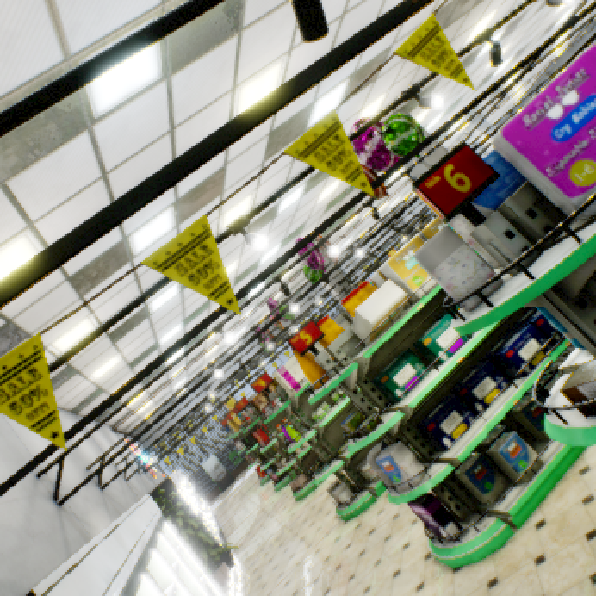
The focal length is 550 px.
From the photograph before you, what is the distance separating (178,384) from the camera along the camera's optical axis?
2453cm

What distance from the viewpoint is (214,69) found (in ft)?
17.8

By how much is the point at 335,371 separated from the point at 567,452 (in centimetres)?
216

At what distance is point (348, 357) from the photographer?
227 inches

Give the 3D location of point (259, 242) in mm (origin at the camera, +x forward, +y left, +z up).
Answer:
(4090, 308, 432)

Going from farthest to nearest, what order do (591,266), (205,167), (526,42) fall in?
1. (526,42)
2. (205,167)
3. (591,266)

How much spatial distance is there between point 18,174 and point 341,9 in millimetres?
4284

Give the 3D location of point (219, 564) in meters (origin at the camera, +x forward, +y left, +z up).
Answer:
(11.53, 1.66, -5.37)

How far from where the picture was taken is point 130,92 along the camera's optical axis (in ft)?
15.3

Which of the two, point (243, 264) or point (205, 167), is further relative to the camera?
point (243, 264)

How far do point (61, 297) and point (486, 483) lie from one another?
5.50m

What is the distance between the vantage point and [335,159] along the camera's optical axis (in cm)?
166

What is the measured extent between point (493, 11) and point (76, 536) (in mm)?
12484

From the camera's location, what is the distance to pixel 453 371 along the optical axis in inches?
235

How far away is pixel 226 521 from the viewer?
18.4 m

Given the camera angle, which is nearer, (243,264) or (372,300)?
(372,300)

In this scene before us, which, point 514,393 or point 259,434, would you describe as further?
point 259,434

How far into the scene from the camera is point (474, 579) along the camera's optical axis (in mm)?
4904

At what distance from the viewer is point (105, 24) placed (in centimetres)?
380

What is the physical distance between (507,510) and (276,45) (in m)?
5.14

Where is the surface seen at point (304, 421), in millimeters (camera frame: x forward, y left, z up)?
(9263, -45, -1982)

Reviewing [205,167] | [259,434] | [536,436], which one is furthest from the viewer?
[259,434]

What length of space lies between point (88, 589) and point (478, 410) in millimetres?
4189
